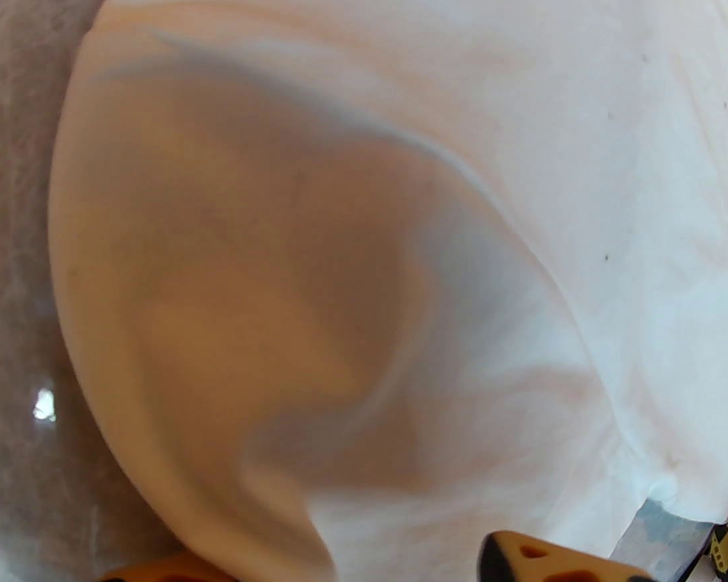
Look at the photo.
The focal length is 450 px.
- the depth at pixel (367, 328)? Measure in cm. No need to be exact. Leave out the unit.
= 8
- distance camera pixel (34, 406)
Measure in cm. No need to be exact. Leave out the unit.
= 6
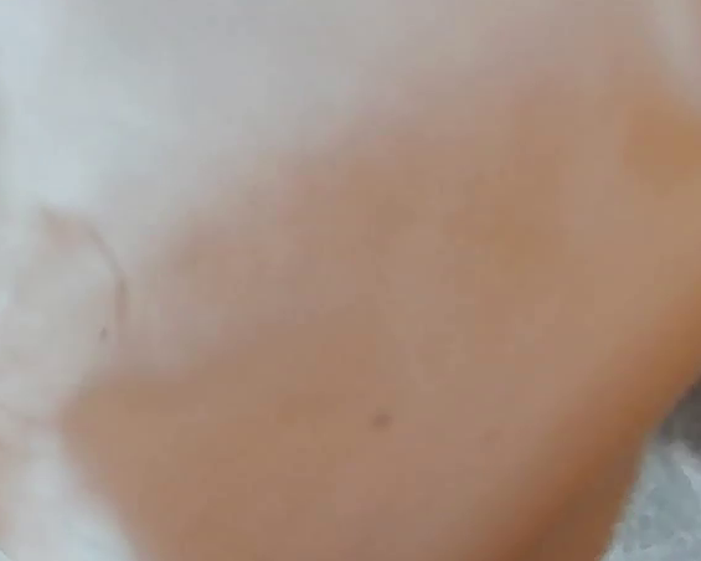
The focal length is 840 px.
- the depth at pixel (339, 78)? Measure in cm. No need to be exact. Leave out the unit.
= 11
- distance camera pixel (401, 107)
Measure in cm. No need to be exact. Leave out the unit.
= 10
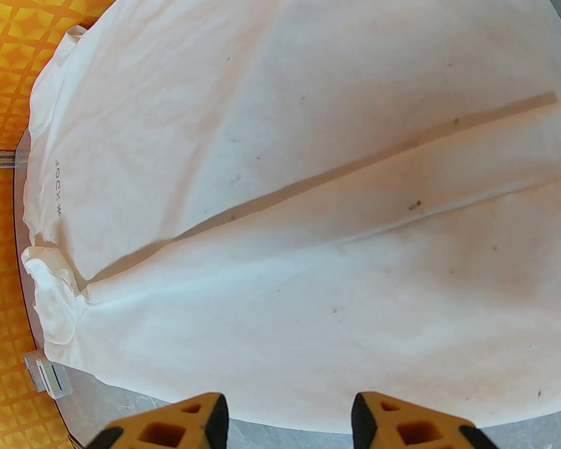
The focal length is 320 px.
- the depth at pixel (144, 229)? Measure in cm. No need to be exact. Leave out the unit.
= 22
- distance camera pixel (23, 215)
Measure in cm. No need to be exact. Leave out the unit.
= 43
